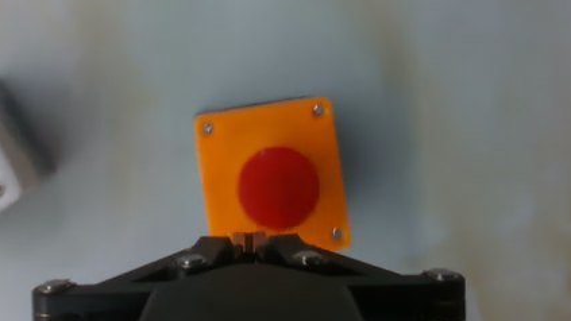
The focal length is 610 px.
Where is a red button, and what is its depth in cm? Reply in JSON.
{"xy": [278, 180], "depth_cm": 28.7}
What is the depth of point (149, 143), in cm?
36.5
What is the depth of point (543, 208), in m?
0.390
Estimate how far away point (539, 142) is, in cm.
39.1
